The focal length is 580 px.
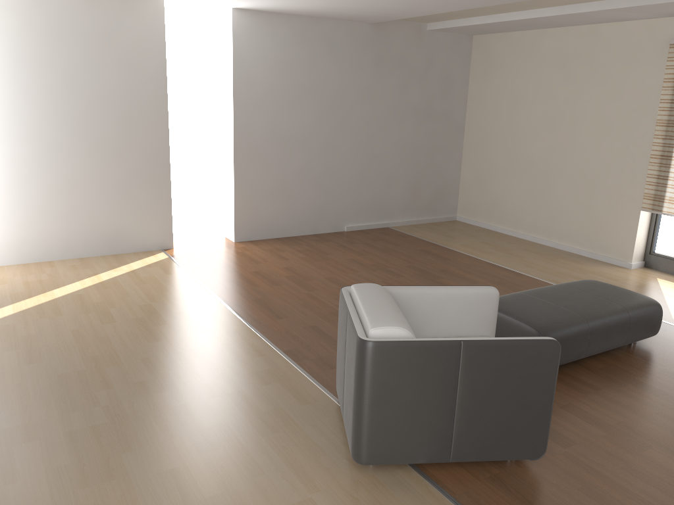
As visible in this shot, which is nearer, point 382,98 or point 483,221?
point 382,98

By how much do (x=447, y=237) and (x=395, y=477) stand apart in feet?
16.3

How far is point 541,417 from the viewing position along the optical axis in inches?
105

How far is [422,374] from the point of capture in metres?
2.54

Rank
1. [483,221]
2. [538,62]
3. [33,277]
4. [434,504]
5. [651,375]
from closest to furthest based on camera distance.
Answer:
[434,504], [651,375], [33,277], [538,62], [483,221]

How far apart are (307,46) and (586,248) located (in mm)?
3915

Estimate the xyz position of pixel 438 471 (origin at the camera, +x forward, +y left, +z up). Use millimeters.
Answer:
(2704, -471, -1014)

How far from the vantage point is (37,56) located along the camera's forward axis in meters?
5.26

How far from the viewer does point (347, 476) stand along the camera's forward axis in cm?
264

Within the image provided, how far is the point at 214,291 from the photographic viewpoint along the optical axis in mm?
5020

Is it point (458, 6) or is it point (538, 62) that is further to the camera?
point (538, 62)

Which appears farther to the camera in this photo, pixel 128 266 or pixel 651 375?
pixel 128 266

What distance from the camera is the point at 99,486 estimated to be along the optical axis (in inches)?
98.9

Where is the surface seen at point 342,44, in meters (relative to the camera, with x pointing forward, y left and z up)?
(6.81, -0.07, 2.43)

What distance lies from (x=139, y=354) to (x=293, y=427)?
1.32 metres

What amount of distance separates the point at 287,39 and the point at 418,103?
2.01 metres

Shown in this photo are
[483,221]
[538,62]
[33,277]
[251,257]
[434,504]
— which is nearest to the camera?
[434,504]

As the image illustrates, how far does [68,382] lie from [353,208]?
15.1 ft

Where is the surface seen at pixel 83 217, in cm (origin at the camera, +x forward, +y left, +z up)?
(578, 251, 34)

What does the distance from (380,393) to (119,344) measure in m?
2.14

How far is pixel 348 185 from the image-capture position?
7.32 meters

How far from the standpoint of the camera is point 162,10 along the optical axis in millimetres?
5705

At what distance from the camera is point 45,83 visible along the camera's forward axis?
5.34 m
